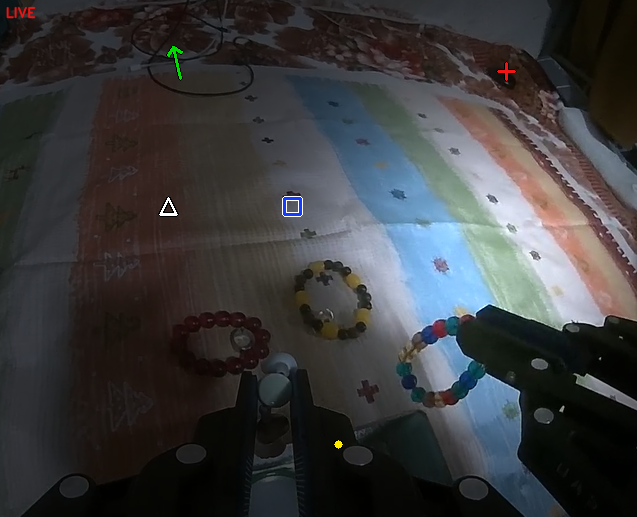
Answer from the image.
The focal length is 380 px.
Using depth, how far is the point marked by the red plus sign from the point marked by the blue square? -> 97.6 cm.
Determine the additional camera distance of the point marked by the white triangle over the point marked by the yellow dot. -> 28.4 cm.
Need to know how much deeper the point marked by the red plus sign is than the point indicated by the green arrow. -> 33.1 cm.
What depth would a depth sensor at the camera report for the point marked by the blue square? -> 40.5 cm.
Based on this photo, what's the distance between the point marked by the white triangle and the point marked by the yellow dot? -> 34.0 cm.
